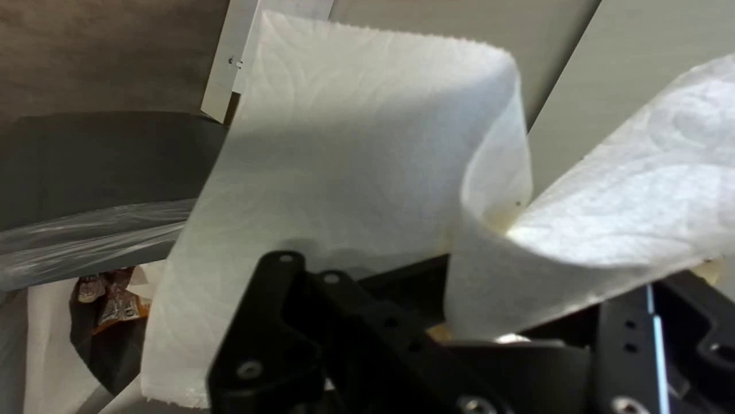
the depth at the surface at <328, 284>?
The surface at <328, 284> appears at a camera distance of 0.115 m.
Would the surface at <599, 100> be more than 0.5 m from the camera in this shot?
No
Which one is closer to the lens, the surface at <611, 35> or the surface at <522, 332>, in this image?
Between the surface at <611, 35> and the surface at <522, 332>, the lens is nearest to the surface at <522, 332>.
